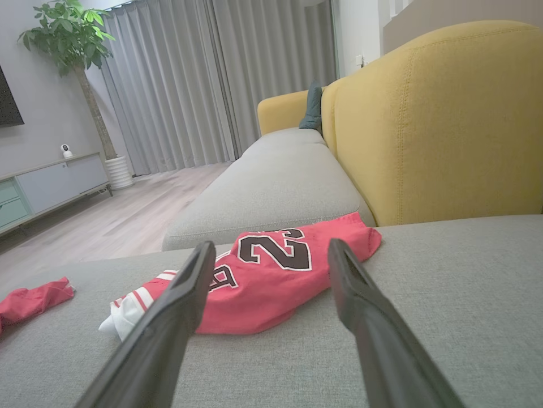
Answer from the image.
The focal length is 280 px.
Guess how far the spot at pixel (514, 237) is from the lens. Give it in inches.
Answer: 14.9 inches
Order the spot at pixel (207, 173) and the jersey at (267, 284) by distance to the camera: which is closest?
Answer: the jersey at (267, 284)
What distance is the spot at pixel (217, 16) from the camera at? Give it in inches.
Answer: 138.5 inches
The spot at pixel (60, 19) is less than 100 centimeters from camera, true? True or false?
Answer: false
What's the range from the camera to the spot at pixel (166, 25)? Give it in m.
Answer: 3.565 meters
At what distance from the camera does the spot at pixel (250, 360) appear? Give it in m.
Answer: 0.244 meters
